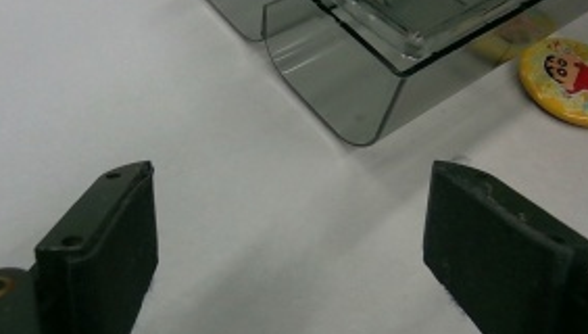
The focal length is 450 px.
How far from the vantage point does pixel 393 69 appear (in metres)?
0.123

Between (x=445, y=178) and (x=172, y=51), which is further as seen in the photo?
(x=172, y=51)

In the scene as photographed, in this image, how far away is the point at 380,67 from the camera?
0.410 feet

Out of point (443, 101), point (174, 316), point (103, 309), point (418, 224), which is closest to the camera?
point (103, 309)

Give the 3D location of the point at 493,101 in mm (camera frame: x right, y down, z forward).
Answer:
(77, -26, 182)

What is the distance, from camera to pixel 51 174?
14.6cm

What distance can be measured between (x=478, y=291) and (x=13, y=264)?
0.125 metres

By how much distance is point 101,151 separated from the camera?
153mm

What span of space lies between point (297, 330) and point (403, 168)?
0.222 ft

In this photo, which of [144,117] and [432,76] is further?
[144,117]

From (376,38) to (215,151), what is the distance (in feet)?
0.218

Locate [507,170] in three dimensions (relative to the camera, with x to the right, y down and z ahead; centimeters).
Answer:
(7.5, 0.1, 16.6)

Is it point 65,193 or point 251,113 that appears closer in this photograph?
point 65,193

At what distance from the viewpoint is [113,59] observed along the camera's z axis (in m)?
0.176

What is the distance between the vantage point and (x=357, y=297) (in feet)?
0.444

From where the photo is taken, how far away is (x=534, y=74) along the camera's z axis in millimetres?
183

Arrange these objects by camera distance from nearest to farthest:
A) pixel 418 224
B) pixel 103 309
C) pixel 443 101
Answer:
pixel 103 309
pixel 418 224
pixel 443 101

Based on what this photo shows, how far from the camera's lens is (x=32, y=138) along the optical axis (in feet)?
0.500

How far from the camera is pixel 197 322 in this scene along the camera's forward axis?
0.126m

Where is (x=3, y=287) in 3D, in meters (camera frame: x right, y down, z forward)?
(-0.040, 0.016, 0.058)

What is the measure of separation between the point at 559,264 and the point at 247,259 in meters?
0.090

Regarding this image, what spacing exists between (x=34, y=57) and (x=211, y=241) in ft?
0.353

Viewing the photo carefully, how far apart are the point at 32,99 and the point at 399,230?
140 mm
